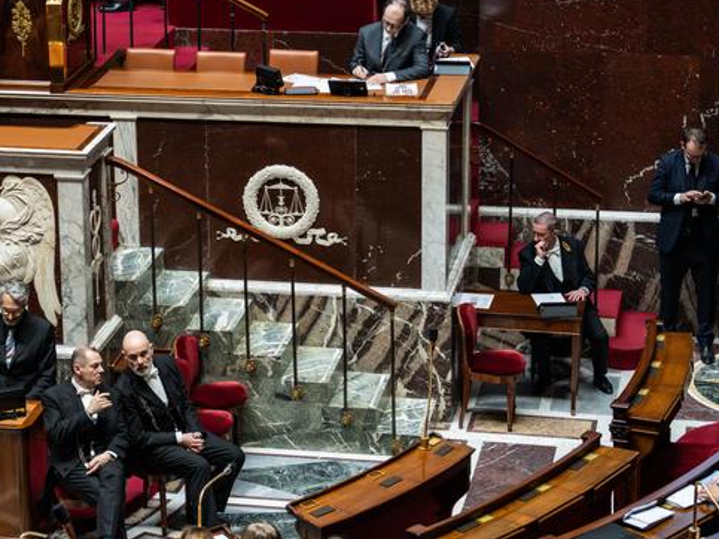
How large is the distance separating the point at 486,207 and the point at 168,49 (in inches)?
99.5

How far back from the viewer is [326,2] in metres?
13.9

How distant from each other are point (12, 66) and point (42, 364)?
8.29ft

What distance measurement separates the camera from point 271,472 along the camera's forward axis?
11.4m

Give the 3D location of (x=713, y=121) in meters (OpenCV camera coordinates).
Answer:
(2.40, -1.01, 13.54)

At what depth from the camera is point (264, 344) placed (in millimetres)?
12072

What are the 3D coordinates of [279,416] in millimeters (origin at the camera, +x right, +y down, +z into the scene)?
(-484, 877, 11902)

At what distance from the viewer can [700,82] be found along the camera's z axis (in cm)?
1349

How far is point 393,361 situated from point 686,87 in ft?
10.3

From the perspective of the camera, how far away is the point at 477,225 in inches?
533

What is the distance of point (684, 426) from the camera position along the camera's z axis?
478 inches

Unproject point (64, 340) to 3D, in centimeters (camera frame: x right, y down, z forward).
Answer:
(-169, 41, 1132)

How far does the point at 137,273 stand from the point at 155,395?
1.76 metres

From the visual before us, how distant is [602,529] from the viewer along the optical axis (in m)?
8.47

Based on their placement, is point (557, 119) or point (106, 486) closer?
point (106, 486)

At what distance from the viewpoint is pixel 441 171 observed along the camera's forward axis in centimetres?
1196

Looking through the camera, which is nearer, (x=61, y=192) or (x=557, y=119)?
(x=61, y=192)

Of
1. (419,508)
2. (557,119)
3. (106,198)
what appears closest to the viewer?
(419,508)

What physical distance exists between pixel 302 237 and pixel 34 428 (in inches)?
104

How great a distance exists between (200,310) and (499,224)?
2568 millimetres

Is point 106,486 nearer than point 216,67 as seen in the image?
Yes

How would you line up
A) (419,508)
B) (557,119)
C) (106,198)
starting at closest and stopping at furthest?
(419,508) → (106,198) → (557,119)

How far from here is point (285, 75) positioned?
12650mm
